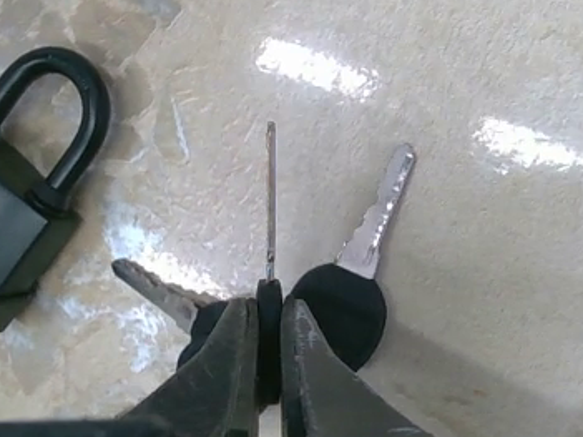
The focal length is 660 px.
depth order the surface at (344, 251) vs the surface at (17, 389) - farther - The surface at (17, 389)
the surface at (519, 301) depth value - 16.6cm
estimated depth of the surface at (45, 105) - 21.3cm
distance camera to the surface at (50, 29) - 21.2cm
more distant: the surface at (565, 396) or the surface at (146, 215) - The surface at (146, 215)
distance between the surface at (50, 29) and the surface at (519, 301) - 16.6cm
